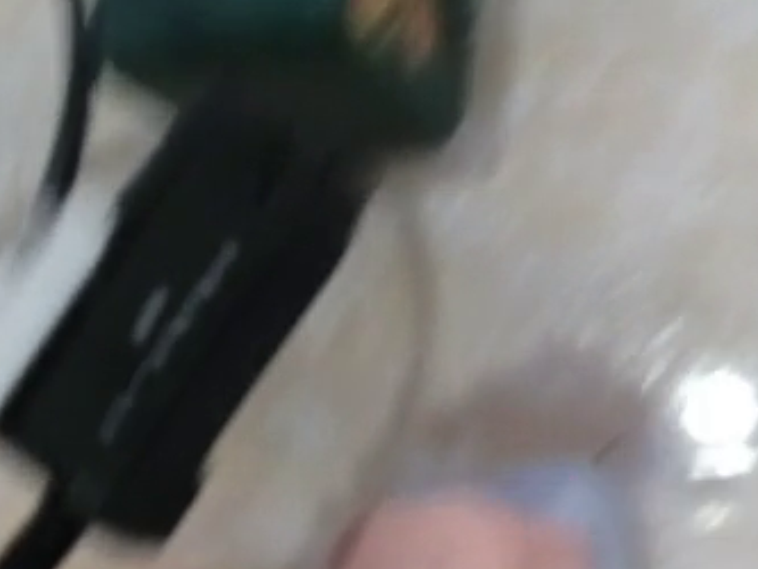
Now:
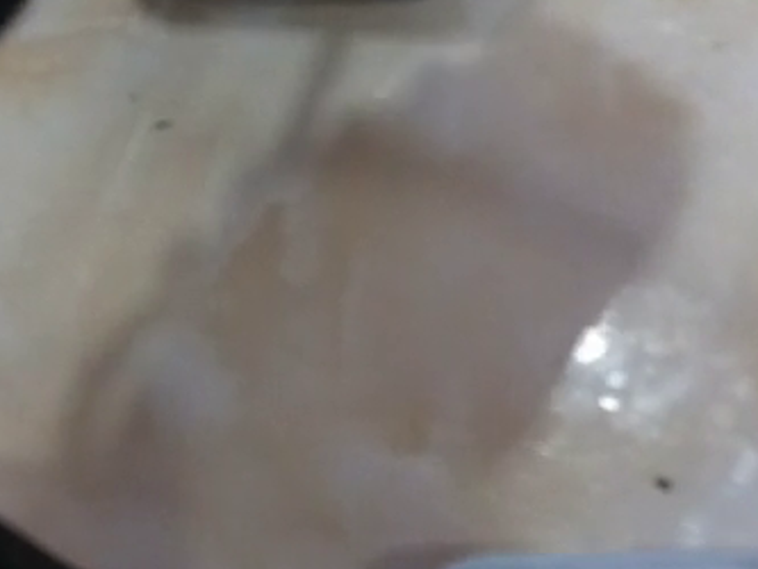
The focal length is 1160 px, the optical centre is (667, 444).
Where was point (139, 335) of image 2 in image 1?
[277, 400]
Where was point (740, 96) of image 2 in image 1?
[632, 199]
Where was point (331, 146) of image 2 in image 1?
[384, 266]
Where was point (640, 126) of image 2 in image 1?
[572, 228]
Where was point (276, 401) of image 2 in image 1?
[364, 431]
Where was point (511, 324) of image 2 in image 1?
[503, 364]
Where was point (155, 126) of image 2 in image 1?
hidden
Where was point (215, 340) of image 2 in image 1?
[323, 397]
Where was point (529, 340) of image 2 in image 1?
[515, 373]
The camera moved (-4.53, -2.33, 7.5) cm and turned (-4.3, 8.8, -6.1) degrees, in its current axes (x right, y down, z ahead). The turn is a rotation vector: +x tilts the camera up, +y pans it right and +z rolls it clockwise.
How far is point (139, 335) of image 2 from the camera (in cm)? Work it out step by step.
In image 1: (277, 400)
Lens distortion: too large to triangulate
Depth by eye ≈ 15.2 cm
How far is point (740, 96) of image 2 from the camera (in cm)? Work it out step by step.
In image 1: (632, 199)
Lens distortion: too large to triangulate
Depth by eye ≈ 14.9 cm
